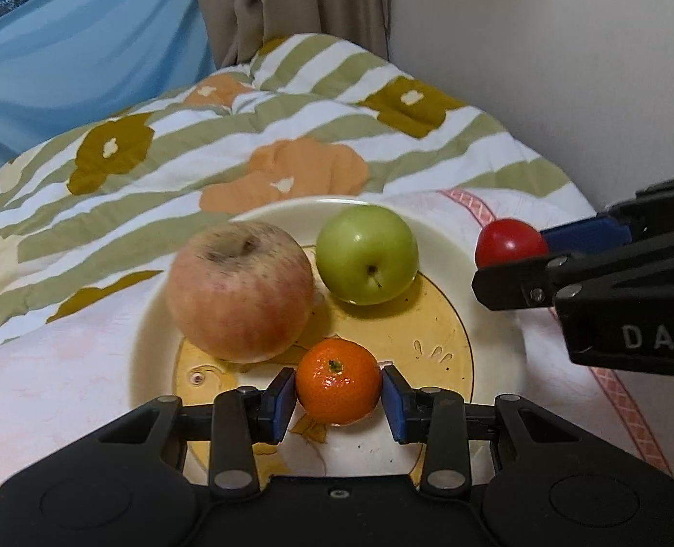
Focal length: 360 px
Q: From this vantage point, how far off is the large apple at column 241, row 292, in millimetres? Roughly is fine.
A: around 142 millimeters
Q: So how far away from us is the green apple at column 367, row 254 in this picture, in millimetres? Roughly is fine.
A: around 174 millimeters
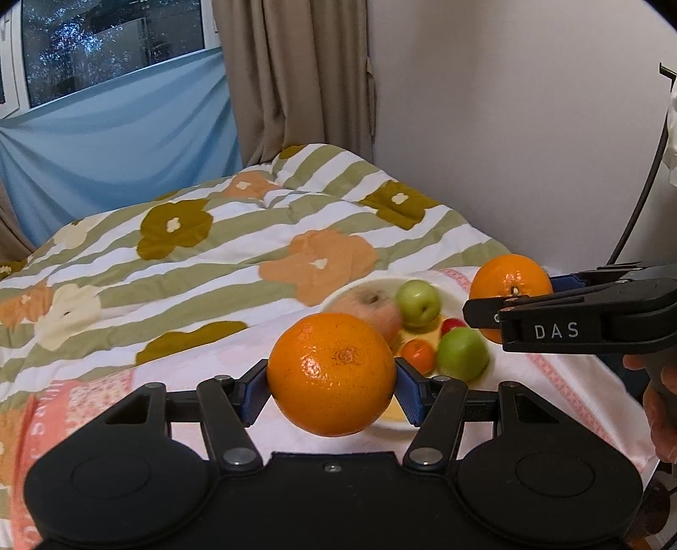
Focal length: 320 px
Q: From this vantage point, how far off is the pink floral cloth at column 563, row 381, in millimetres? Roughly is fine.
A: around 293 millimeters
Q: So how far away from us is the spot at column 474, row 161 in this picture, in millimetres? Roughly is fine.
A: around 942 millimeters
